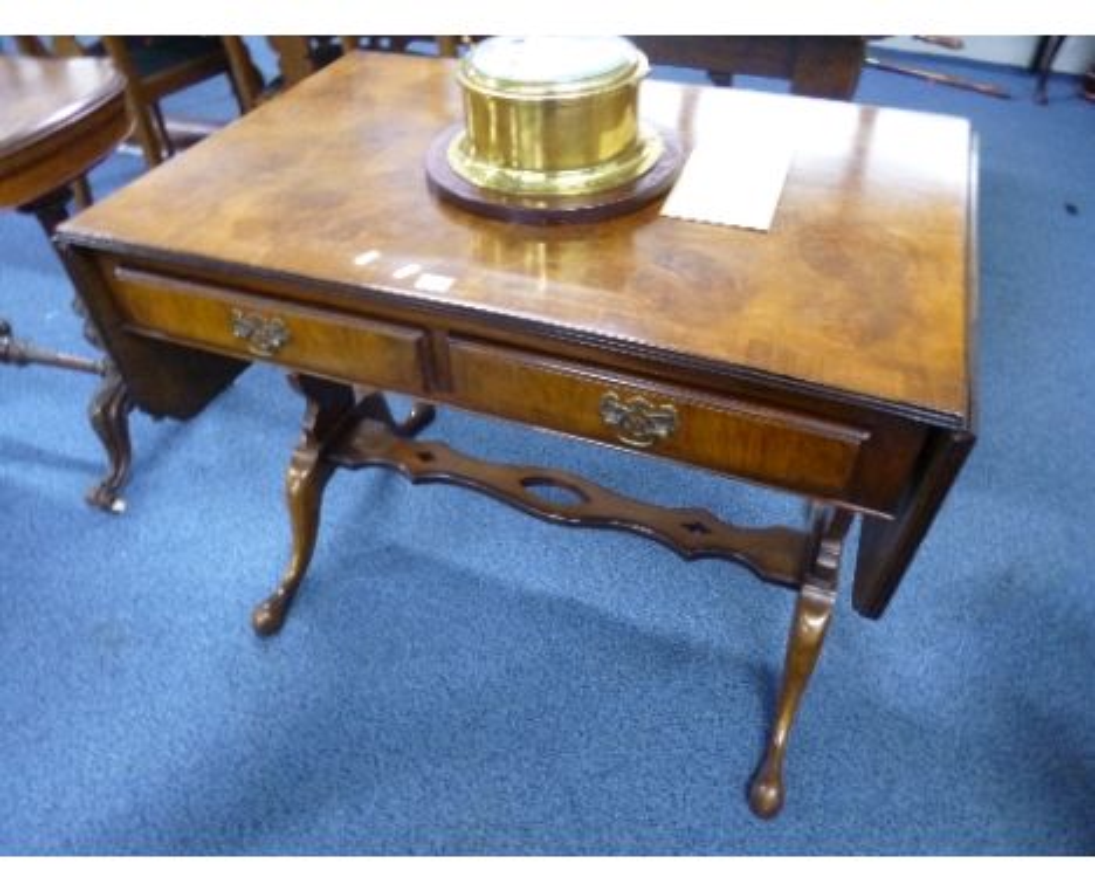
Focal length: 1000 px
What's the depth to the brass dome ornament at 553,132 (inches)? 36.4 inches
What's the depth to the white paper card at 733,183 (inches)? 39.8 inches
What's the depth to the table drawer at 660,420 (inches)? 34.3 inches
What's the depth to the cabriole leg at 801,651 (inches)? 42.7 inches
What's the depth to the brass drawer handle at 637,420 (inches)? 34.7 inches
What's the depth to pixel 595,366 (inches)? 34.2 inches
